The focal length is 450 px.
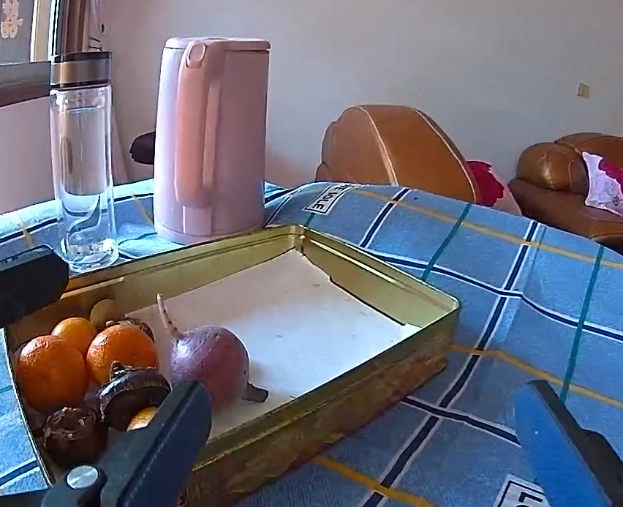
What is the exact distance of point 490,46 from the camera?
2.30 meters

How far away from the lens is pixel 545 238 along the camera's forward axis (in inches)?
16.48

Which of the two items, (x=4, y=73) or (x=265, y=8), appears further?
(x=265, y=8)

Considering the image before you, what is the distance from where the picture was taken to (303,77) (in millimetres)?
2394

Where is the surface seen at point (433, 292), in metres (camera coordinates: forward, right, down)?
(0.327, 0.091, 0.029)

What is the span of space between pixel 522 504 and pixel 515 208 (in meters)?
1.96

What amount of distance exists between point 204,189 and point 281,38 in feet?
7.17

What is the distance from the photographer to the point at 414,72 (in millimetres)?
2381

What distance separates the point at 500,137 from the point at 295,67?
4.279 ft

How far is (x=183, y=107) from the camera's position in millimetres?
382

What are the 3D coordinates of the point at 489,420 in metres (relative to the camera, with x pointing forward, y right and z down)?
(0.262, 0.114, 0.109)

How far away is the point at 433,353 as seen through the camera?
0.964 ft

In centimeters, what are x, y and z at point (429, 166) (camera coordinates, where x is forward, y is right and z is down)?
(131.1, 35.4, -26.5)

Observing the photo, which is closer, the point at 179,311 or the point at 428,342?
the point at 428,342

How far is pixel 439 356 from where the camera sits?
0.30 m

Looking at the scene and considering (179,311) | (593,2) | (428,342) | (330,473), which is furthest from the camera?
(593,2)

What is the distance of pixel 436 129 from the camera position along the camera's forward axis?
4.765ft

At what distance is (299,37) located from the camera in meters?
2.30

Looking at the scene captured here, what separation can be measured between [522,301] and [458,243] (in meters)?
0.10

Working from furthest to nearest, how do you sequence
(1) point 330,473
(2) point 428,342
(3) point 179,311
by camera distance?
(3) point 179,311, (2) point 428,342, (1) point 330,473

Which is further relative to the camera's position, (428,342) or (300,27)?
(300,27)

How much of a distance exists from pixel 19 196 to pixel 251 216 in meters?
1.47
